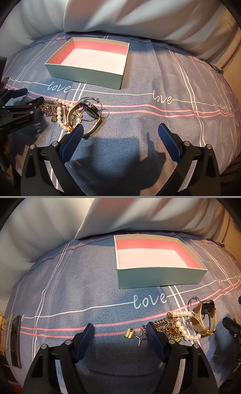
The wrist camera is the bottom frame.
From the camera, how far is the blue bedsheet seen at (75, 291)?
Answer: 17.2 cm.
Distance of the surface at (131, 261) relative to the blue bedsheet seen at (75, 291)?
Answer: 14.6 cm.
Give the depth of the surface at (168, 345) relative to the camera.
Answer: 6.8 cm.
Roughly how much farther back than the surface at (144, 300) is the surface at (131, 261)?
Answer: 5.9 cm.
I'd like to know the distance between the surface at (168, 345) and the surface at (162, 331).
Answer: 5.2 cm.
whats closer to the camera the surface at (140, 258) or the surface at (103, 294)
Answer: The surface at (103, 294).
How far does the camera sit from the surface at (162, 331)?
Answer: 11.7 cm.
In the actual world, the surface at (134, 252) is how far from the surface at (144, 300)?
Answer: 15.1 cm.
